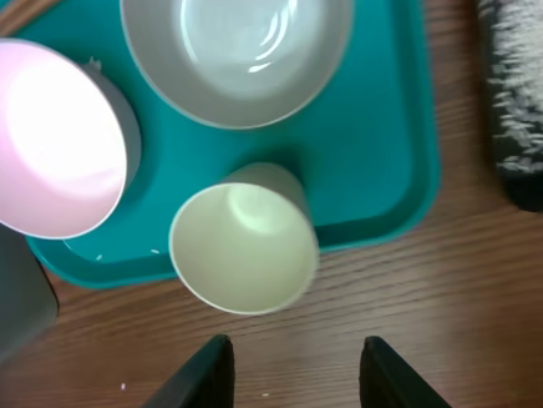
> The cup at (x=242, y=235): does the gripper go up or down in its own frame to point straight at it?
down
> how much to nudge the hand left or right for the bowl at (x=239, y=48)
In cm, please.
left 3.6 cm
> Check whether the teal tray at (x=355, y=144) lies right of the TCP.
yes
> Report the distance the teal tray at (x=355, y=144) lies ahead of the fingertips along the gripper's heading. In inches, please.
7.6 in
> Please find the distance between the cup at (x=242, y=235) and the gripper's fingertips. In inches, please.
6.2 in
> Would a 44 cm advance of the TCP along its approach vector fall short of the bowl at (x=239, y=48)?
no
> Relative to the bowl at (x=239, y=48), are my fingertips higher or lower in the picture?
lower
